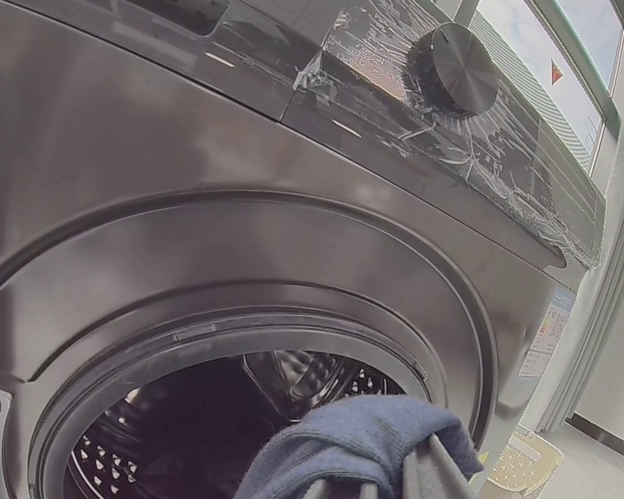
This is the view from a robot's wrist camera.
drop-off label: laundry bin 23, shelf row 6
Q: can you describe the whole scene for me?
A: a dark grey front-loading machine fills most of the view, with its round opening showing a metal drum inside. there's a round knob on the control panel, which is covered in wrinkled clear film, and a blue cloth is near the opening. on the right there's a bright window and a yellowish item low down near the floor.
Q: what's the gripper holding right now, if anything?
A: it's holding a piece of blue fabric.
Q: Camera-to-point 433,430 range (centimetres)? Leave out the unit.
A: 7.1
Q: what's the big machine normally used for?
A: washing clothes
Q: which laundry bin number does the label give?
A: the label says laundry bin 23.
Q: Which one is more distant from the lens: the blue garment near 332,449 or point 447,276?
A: point 447,276
